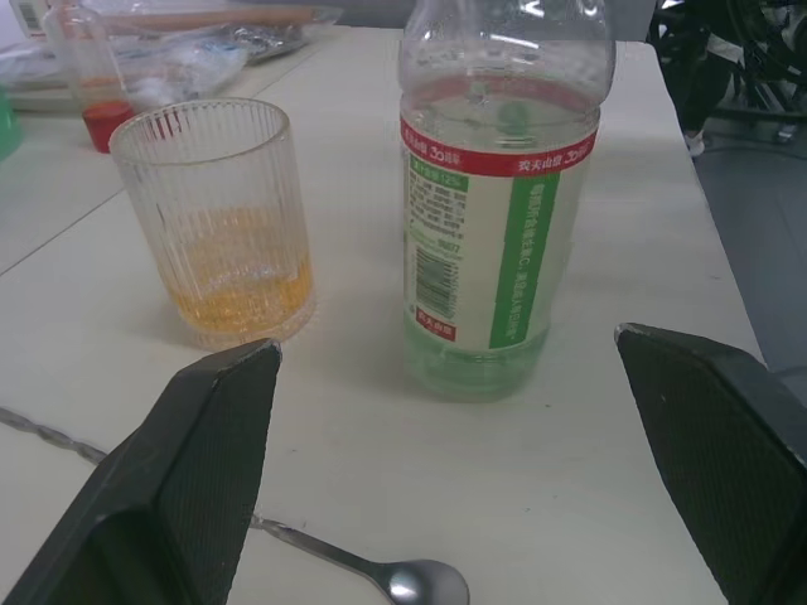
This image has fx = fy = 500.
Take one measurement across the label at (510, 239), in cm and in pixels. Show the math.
True size ≈ 5.7 cm
Endpoints: (406, 233), (569, 243)
Size in the image = √((569 - 406)² + (243 - 233)²) = 163 px
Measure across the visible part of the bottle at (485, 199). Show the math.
True size ≈ 5.7 cm
Endpoints: (405, 199), (578, 199)
Size in the image = 578 - 405 = 173 px
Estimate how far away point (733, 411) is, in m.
0.066
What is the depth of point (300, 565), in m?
0.157
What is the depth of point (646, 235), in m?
0.293
